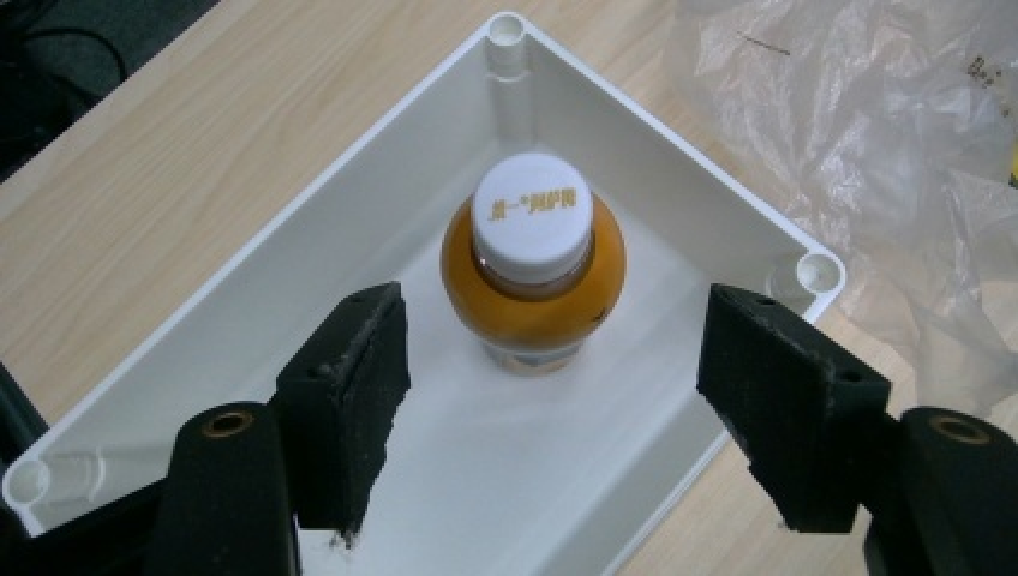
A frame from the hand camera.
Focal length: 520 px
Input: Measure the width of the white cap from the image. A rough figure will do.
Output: 29 mm
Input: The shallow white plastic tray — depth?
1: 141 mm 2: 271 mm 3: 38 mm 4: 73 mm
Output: 2
